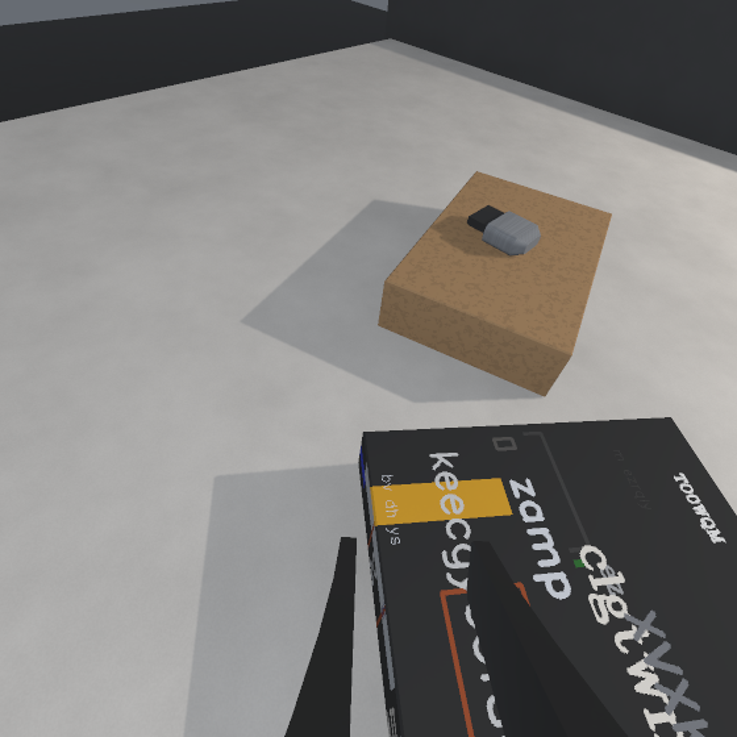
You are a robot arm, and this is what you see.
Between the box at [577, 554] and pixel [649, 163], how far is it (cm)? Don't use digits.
forty-seven centimetres
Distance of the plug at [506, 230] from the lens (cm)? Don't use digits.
twenty-six centimetres
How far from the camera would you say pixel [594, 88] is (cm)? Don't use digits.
fifty-six centimetres
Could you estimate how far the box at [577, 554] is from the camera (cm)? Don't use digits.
sixteen centimetres
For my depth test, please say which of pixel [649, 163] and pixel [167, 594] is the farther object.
pixel [649, 163]
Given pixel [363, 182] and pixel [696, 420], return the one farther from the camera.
pixel [363, 182]
